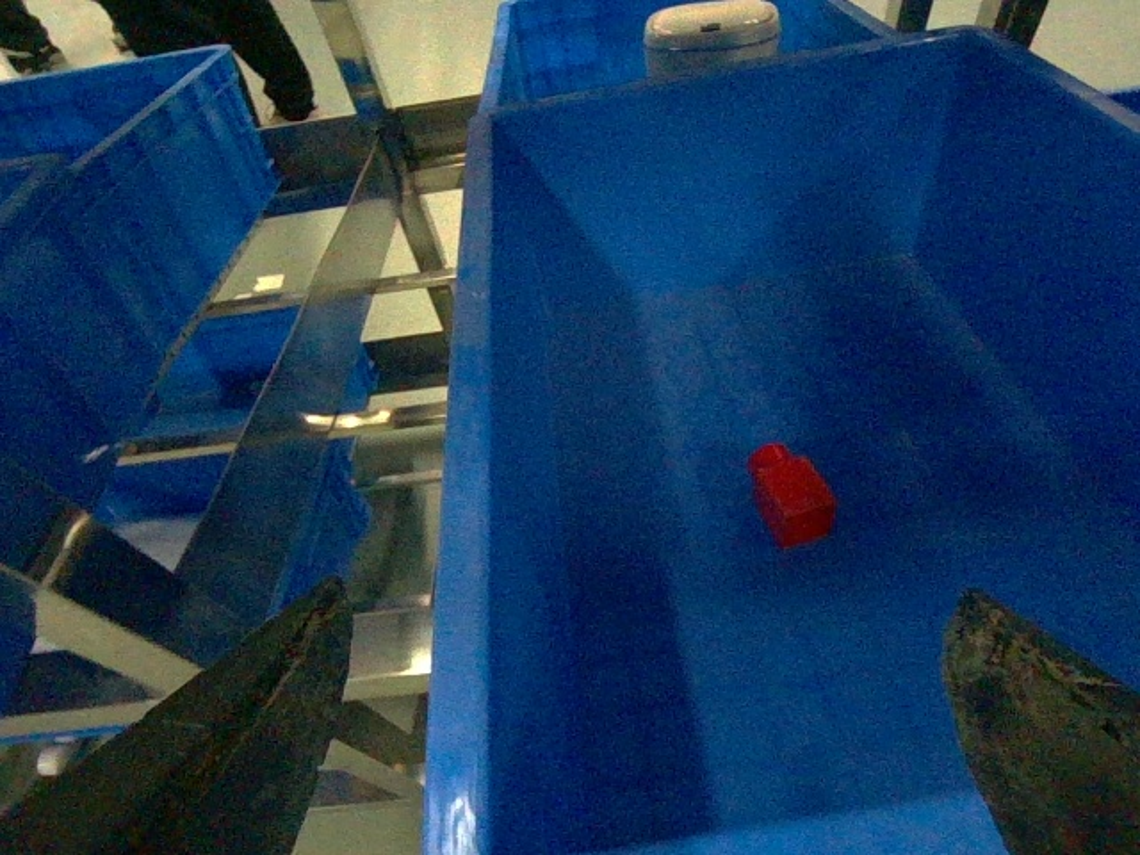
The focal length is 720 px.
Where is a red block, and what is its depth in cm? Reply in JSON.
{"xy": [793, 494], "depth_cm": 39.1}
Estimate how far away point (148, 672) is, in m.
0.345
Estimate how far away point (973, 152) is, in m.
0.483
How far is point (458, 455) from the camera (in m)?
0.254
